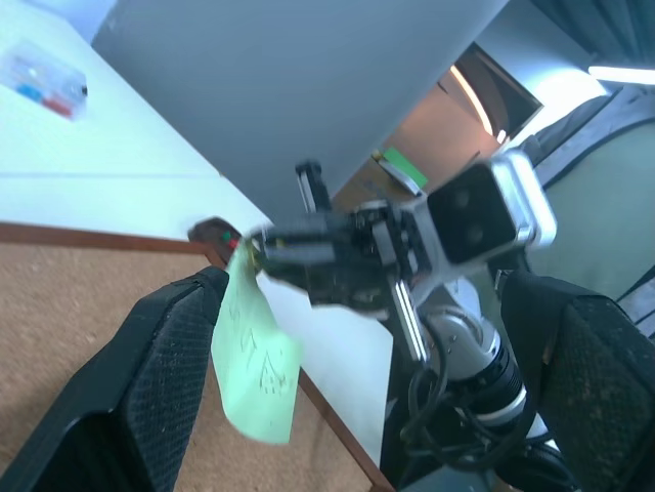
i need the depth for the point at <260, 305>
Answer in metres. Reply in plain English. Along the camera's viewing axis, the point at <260, 305> is 0.176 m out.
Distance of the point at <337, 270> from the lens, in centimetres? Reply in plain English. The estimated depth of the point at <337, 270> from the camera is 18.3 cm.
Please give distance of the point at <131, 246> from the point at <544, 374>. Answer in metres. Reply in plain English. distance from the point at <131, 246> to the point at <544, 374> is roughly 0.325 m
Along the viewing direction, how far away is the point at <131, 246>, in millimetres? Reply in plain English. The point at <131, 246> lies at roughly 330 mm from the camera.
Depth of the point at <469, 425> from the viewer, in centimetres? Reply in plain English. The point at <469, 425> has a depth from the camera of 32.6 cm.
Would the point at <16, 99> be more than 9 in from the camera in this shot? yes
